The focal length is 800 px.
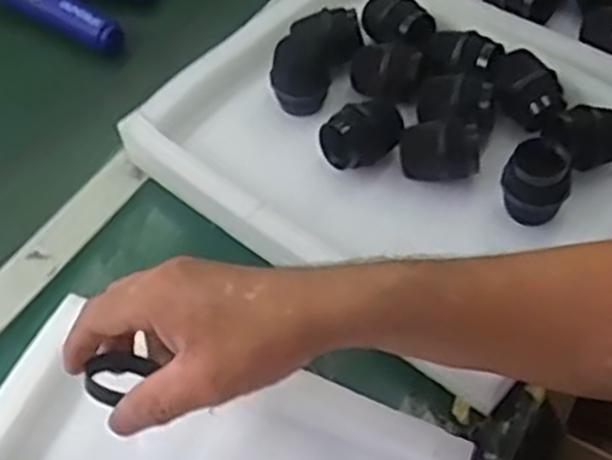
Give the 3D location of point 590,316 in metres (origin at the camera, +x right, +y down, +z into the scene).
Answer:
(0.144, 0.043, 0.397)

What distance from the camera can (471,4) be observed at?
0.708 m

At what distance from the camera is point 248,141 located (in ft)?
2.088

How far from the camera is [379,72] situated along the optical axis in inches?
25.49

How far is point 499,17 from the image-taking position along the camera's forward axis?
693 mm

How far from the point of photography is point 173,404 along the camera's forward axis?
0.384 metres

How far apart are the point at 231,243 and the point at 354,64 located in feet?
0.606

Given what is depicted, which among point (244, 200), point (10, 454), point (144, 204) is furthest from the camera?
point (144, 204)

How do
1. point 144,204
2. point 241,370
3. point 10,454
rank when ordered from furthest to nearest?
point 144,204 → point 10,454 → point 241,370

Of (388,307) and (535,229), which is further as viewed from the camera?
(535,229)

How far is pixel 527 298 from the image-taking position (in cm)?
39.3

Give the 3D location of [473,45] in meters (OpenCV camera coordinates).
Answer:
(0.136, -0.151, 0.649)

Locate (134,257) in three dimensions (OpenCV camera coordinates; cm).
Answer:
(-13.2, 2.1, 62.3)

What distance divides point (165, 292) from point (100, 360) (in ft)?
0.253

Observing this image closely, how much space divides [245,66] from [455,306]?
0.352 m

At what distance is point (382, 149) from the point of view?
0.603 metres

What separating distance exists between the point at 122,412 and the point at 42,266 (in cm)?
25.1

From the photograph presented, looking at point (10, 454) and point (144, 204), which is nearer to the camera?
point (10, 454)

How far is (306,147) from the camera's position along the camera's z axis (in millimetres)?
632

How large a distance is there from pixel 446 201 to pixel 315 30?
180mm

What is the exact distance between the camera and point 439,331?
399 millimetres

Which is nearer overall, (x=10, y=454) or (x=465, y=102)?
(x=10, y=454)

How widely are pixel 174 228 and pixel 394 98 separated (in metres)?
0.207
